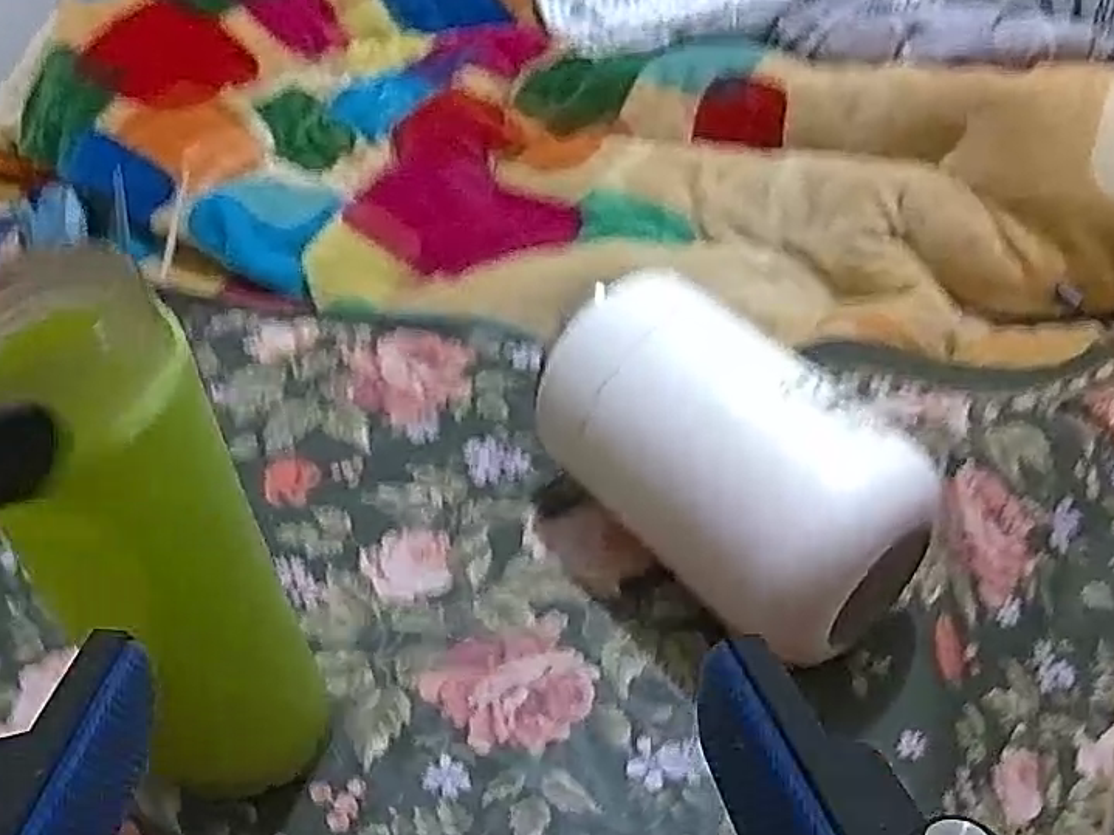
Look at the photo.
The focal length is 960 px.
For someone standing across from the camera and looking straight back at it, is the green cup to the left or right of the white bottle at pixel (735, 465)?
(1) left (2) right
(2) right

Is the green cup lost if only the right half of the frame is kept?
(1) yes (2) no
(1) yes

